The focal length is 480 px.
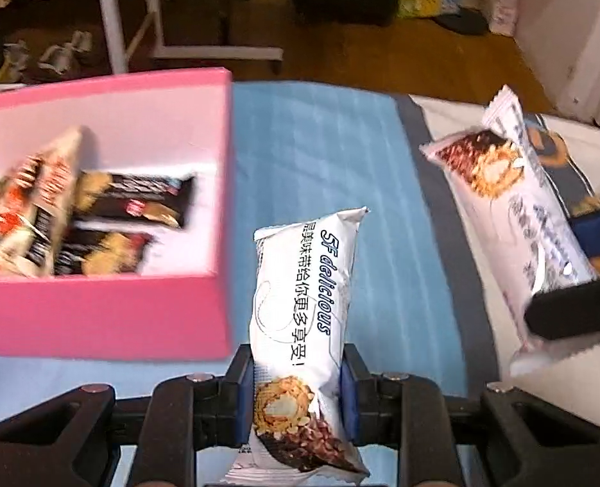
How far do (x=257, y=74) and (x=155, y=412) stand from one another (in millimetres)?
1319

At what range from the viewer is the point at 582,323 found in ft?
0.432

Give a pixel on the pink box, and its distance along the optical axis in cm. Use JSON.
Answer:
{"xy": [63, 310], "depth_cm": 27.1}

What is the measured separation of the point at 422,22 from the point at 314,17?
0.401 meters

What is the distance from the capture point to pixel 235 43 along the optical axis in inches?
55.02

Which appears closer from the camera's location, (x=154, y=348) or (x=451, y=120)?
(x=154, y=348)

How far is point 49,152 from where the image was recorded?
0.369m

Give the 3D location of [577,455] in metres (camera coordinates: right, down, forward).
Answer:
(0.047, 0.036, 0.065)

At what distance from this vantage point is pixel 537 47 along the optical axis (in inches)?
56.18

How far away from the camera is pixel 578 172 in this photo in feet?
1.639

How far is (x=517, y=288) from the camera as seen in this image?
0.155 metres

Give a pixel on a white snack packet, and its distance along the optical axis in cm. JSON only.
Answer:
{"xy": [303, 310], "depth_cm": 14.6}

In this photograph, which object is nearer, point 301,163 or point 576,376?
point 576,376

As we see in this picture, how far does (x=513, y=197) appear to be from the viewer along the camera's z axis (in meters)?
0.159

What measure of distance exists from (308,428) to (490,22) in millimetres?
1859

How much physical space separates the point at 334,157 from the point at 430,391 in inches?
15.84

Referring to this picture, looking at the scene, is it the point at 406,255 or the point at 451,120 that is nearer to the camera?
the point at 406,255

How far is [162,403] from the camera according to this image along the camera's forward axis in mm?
93

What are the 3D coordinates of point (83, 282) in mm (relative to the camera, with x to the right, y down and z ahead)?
(-121, 22, 250)

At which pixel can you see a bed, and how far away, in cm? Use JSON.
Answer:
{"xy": [319, 131], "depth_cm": 50.3}
